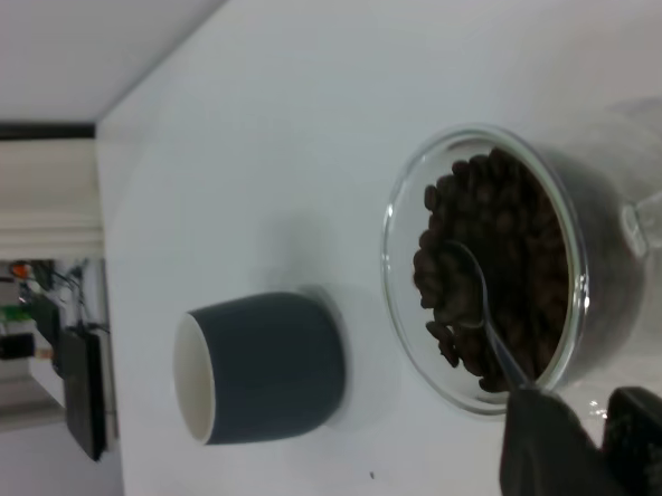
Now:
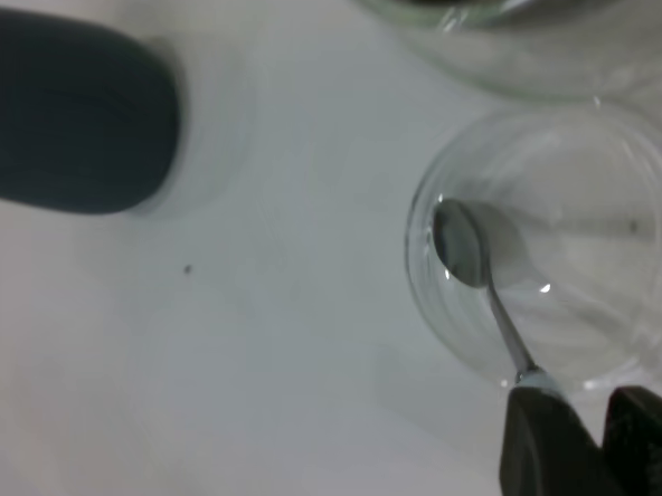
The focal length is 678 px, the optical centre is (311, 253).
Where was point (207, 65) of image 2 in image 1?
[356, 312]
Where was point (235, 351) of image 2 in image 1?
out of view
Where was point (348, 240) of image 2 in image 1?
[486, 467]
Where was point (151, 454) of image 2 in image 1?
out of view
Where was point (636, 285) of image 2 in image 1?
out of view
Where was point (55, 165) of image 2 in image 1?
[260, 419]
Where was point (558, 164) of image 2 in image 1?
hidden
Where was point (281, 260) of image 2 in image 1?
[439, 477]
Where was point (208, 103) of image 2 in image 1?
[362, 342]
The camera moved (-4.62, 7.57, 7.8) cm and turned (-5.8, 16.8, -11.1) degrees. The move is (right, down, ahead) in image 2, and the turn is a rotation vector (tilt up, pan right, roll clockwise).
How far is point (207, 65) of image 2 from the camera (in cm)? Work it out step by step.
Match in image 1: (356, 312)
Lens distortion: small
With the camera's turn undone = (356, 312) rotated by (5.8, -16.8, 11.1) degrees = (150, 232)
Disparity in y = 232 - 65 = 167 px
Pixels from centre = 232 - 253 = -21 px
Depth = (focal length * move down - pixels from centre * move ahead) / disparity = (678 * 7.57 - (-21) * 7.8) / 167 = (5132.46 - (-163.8)) / 167 = 5296.26 / 167 = 31.7 cm
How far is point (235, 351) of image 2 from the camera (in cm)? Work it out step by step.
Match in image 1: out of view, so can't triangulate
Depth by eye: about 30.0 cm
